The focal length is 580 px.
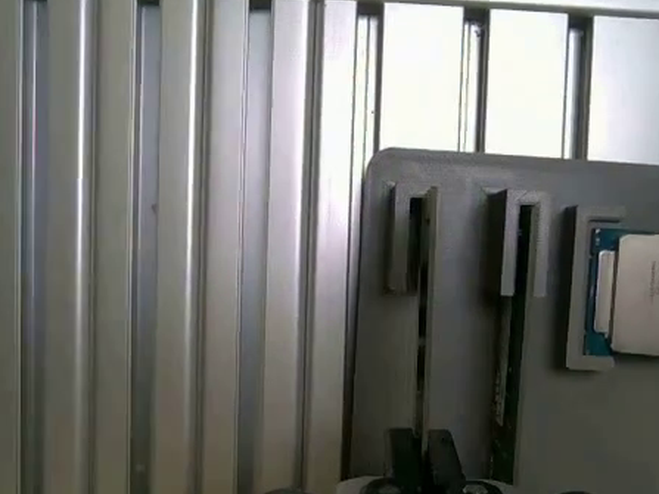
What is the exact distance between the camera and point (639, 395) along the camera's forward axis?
0.204m

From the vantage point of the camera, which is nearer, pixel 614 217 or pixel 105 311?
pixel 614 217

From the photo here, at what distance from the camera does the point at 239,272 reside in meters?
0.219

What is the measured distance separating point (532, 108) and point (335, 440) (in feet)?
0.475

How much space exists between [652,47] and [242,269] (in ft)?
0.578

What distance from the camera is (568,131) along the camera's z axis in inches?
8.55

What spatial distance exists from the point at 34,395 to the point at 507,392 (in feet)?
0.564

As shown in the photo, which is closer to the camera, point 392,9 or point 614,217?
point 614,217

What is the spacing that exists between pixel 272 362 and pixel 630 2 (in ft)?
0.627

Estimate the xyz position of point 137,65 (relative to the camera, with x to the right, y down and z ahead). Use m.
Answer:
(-0.070, -0.066, 0.221)

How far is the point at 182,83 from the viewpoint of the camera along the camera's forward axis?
220 millimetres

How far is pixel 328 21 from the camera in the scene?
0.219 metres

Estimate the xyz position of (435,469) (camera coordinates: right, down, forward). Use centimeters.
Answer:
(2.2, 4.7, 11.8)

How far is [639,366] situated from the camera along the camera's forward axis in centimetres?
20.4

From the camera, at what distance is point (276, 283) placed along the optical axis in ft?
0.715

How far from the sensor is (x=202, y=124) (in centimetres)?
22.1

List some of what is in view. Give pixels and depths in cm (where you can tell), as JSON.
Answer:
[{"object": "ram", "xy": [420, 317]}, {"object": "holder", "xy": [462, 347], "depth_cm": 20.6}]
